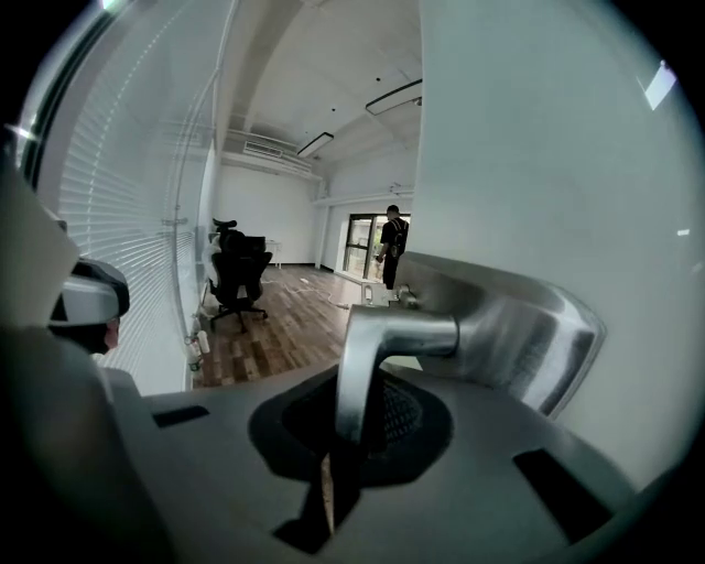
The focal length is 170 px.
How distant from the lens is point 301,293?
114.67 inches

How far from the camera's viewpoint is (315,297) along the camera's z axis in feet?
9.307

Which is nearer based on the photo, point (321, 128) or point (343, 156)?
point (321, 128)

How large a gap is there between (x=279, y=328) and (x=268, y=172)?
4.434m

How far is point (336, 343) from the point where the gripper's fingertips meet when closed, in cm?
172.3

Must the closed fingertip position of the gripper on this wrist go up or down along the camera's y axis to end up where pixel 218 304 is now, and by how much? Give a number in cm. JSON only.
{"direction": "down", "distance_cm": 31.0}

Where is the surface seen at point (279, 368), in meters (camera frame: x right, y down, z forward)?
(-0.603, 0.734, 1.200)

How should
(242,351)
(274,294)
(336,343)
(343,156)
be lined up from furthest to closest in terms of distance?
(343,156)
(274,294)
(336,343)
(242,351)

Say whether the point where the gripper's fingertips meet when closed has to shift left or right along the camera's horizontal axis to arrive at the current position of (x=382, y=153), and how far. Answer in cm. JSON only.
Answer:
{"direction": "right", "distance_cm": 66.8}

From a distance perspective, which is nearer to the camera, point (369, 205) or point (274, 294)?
point (274, 294)

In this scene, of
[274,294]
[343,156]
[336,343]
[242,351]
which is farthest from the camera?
[343,156]

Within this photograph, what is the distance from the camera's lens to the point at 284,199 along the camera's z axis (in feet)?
14.512

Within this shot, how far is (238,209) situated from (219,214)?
1.669 feet

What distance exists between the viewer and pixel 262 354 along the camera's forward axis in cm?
130.6

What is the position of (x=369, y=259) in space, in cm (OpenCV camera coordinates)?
(42.9, -50.6, 427.4)

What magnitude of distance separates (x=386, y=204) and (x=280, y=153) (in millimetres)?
3005

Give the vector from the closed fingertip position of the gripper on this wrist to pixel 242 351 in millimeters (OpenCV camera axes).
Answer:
(-977, 601, 1153)

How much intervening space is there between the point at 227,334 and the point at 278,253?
3.331m

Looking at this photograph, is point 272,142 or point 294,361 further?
point 272,142

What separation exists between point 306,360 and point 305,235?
443.2cm

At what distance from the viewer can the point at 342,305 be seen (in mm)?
2685

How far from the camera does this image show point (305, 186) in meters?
4.678

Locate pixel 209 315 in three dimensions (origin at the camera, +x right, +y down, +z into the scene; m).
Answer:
(-1.759, 0.452, 1.649)

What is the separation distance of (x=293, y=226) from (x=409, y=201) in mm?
3400

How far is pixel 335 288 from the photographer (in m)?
3.537

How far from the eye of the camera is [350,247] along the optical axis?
4765mm

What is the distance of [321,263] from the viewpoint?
5.451 m
